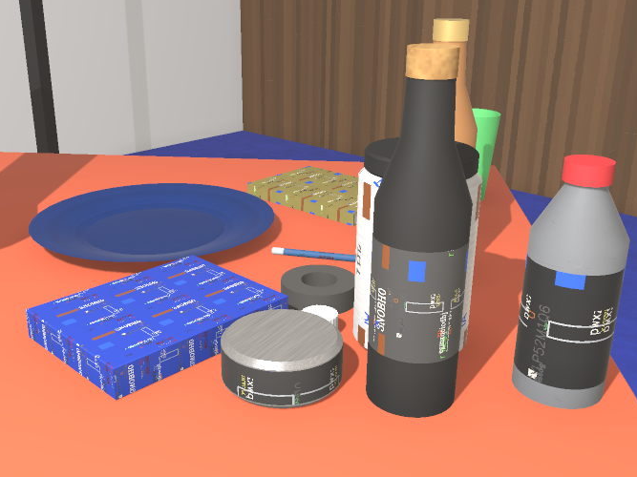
Estimate depth: the book @ (312,193).
Options: 0.885 metres | 2.351 metres | 1.443 metres | 3.830 metres

0.885 metres

How much more remote from the camera is the pen @ (313,254) than the can @ (282,358)?
Options: 0.174 metres | 0.253 metres

0.253 metres

Give an estimate of the distance between the pen @ (313,254) and the book @ (312,193).
Options: 0.116 metres | 0.174 metres

0.174 metres

